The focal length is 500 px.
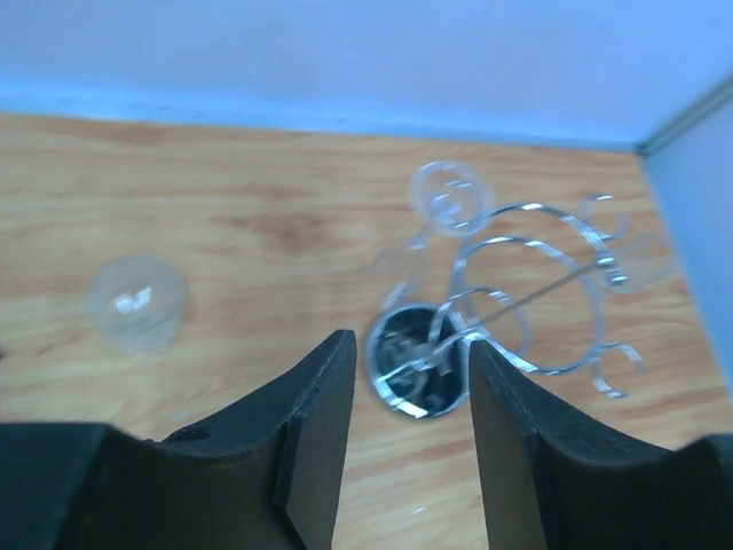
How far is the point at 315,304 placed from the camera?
583 mm

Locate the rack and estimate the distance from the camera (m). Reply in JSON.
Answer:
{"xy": [525, 292], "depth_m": 0.681}

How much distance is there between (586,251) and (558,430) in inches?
29.39

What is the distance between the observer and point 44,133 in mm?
558

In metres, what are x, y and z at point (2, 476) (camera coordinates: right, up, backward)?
(-0.023, -0.013, -0.034)

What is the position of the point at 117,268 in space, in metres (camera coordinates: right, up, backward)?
(-0.254, 0.006, -0.531)

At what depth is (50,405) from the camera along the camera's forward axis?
472 mm

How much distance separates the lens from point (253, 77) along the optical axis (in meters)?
0.617

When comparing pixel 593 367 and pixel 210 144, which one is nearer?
pixel 210 144

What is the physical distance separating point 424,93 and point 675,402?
0.588 meters

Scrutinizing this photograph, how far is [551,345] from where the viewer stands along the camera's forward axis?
66.4cm

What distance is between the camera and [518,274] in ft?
2.261

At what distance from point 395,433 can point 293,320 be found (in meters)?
0.172

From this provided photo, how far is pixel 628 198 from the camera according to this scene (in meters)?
0.820

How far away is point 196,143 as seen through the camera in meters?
0.607

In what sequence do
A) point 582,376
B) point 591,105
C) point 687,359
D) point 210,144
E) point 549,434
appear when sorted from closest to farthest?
point 549,434, point 210,144, point 582,376, point 687,359, point 591,105

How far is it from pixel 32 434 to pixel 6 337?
0.541 meters

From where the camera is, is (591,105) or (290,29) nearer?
(290,29)
